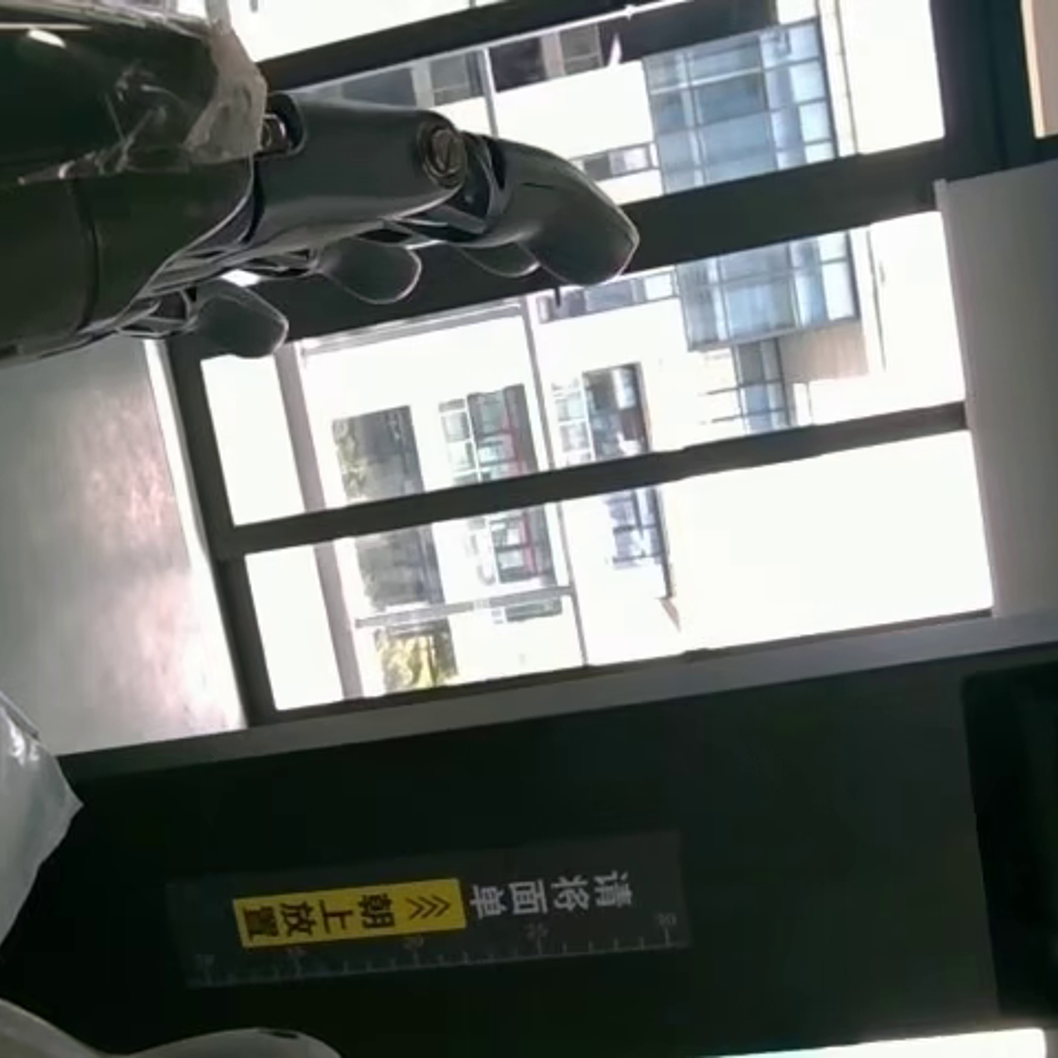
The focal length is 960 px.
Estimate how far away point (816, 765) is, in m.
0.294
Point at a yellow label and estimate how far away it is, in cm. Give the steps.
Pixel: (404, 909)
Edges: (235, 924), (464, 903)
Apparent size = sqrt((464 - 235)**2 + (924 - 903)**2) = 230 px
Physical size ~ 8.1 cm
Depth = focal length * physical size / apparent size = 960 * 8.1 / 230 = 33.8 cm
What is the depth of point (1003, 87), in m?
1.991
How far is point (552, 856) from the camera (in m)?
0.312
